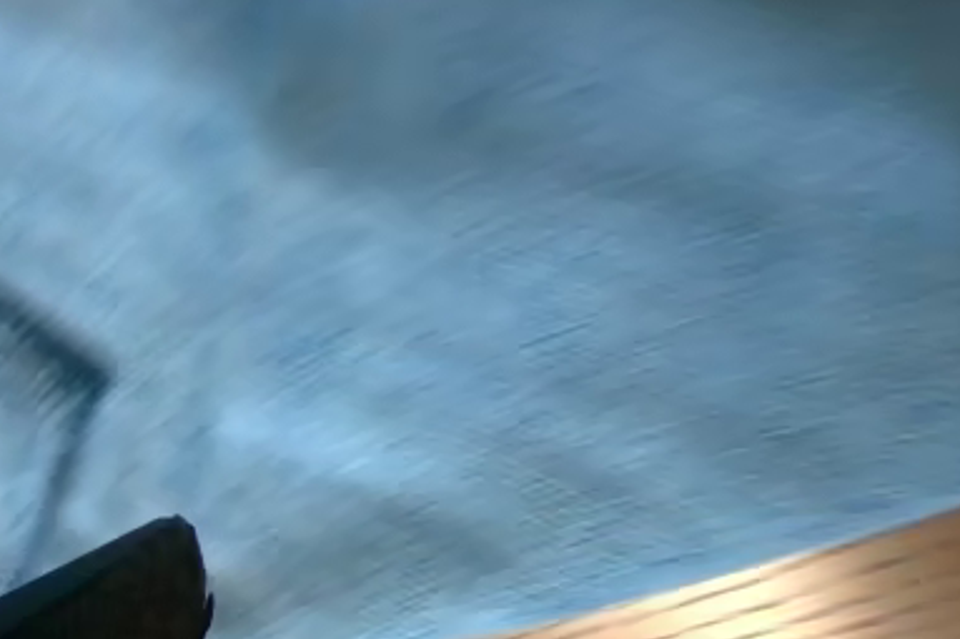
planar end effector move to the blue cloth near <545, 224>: left by 9 mm / up by 23 mm
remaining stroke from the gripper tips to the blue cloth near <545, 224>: 64 mm
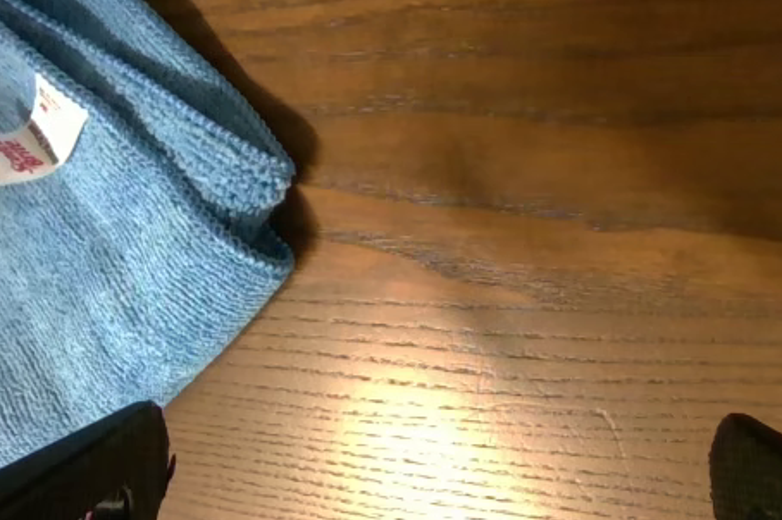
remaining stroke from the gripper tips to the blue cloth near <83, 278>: 78 mm
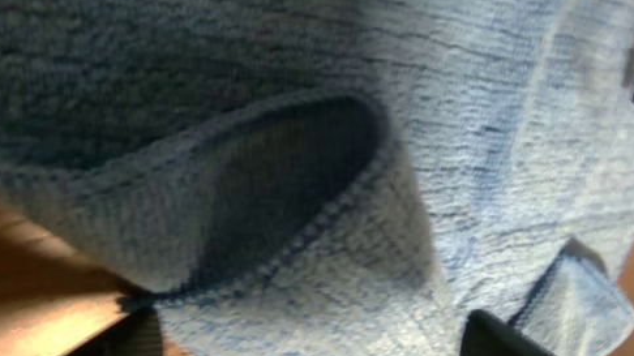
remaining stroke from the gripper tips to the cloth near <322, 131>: 29 mm
